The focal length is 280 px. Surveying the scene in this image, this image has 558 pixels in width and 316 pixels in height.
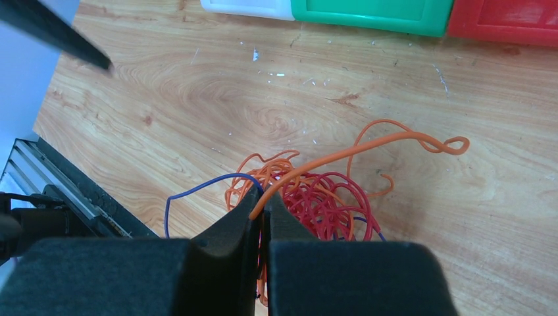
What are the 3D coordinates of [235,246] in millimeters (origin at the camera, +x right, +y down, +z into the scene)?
(-10, 22, 69)

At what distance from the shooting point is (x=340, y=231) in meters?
0.21

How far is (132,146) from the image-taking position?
37.7cm

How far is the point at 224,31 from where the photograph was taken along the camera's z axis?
328mm

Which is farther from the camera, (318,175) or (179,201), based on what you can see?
(179,201)

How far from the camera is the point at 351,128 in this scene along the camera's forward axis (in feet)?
0.76

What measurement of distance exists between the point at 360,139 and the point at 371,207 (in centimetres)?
5.4

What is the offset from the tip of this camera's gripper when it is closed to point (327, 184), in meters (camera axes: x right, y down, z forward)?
(0.047, 0.003, 0.079)

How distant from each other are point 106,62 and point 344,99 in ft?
0.57

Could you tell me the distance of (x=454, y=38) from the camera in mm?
205

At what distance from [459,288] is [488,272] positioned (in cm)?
2.0

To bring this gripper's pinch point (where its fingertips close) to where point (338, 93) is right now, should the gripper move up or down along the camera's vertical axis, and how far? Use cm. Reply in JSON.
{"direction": "up", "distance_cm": 7.4}

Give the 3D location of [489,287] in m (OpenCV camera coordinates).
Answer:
(0.130, 0.080, 0.171)

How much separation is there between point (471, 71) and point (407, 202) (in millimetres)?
102

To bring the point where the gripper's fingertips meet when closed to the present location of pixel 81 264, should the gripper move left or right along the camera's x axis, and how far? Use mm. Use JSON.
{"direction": "left", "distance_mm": 16}

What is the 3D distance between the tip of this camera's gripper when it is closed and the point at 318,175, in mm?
82

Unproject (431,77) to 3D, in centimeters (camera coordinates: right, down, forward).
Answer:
(11.5, -5.9, 20.8)

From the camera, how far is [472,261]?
0.582 feet

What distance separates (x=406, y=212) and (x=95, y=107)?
18.35 inches

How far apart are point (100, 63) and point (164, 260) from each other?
0.13m

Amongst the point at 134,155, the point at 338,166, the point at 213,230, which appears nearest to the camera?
the point at 213,230

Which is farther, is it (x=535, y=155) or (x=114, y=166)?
(x=114, y=166)

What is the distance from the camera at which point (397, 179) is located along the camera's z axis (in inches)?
8.19

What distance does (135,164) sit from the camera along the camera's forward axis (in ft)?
1.20

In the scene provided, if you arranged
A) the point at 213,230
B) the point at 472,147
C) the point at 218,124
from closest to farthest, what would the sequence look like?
the point at 213,230
the point at 472,147
the point at 218,124

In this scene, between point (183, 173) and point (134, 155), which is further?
point (134, 155)

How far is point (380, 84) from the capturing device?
226 millimetres
